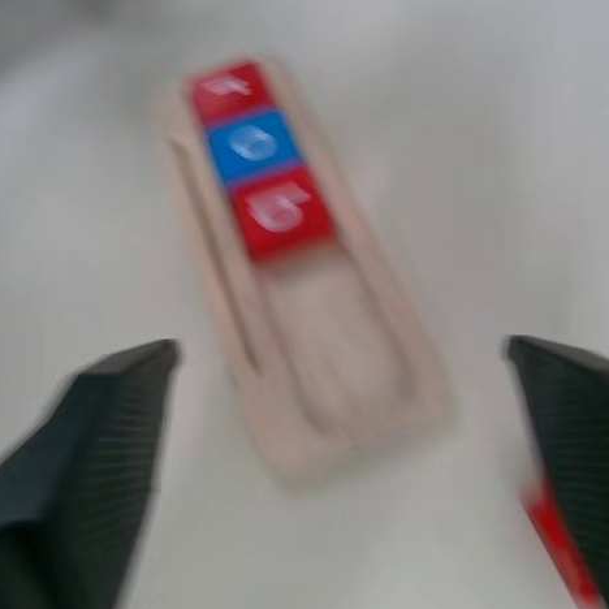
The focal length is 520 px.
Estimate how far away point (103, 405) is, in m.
0.07
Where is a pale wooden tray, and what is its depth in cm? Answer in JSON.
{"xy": [337, 370], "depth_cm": 16.4}
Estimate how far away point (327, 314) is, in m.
0.17
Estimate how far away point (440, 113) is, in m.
0.20
